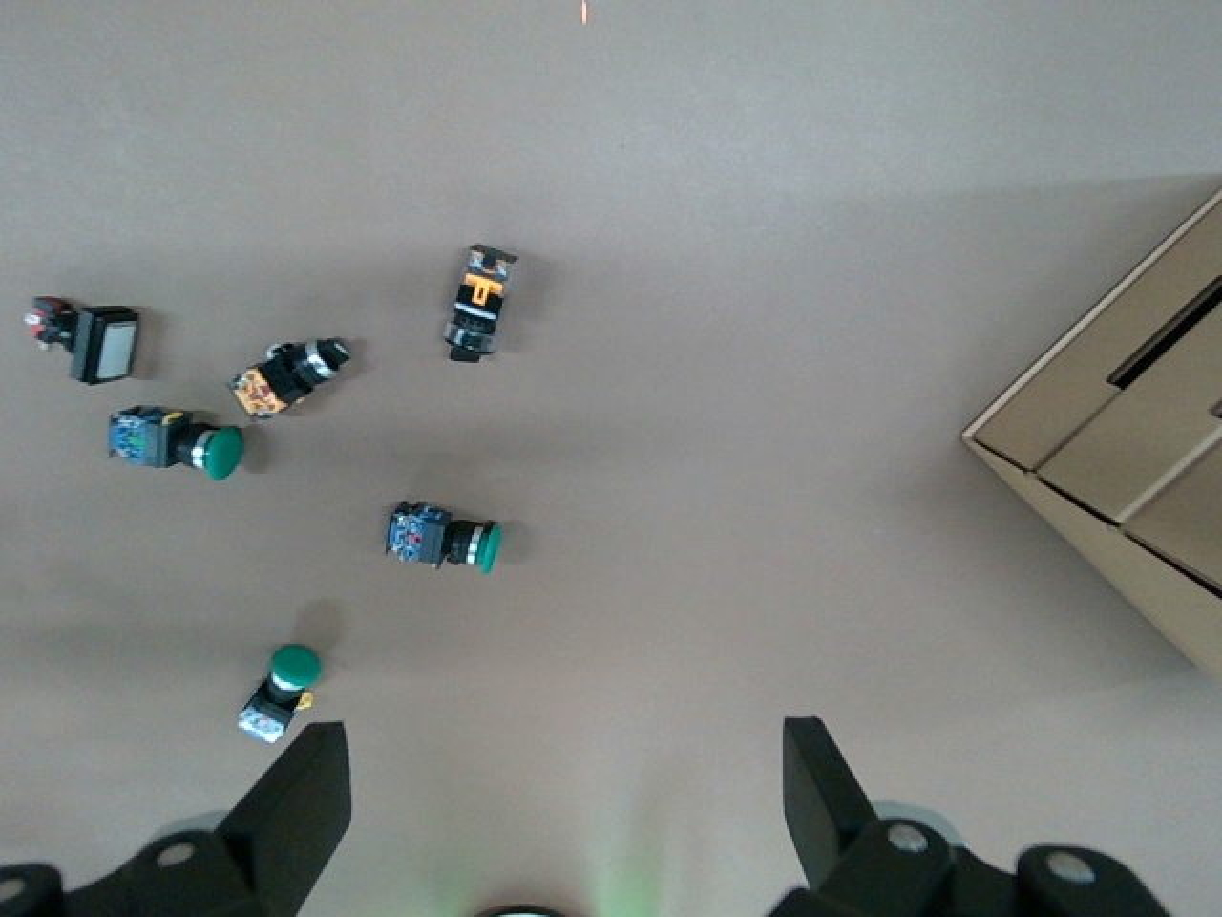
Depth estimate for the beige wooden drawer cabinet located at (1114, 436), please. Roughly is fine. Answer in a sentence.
From where the picture was taken, the beige wooden drawer cabinet located at (1114, 436) is about 42 cm away.

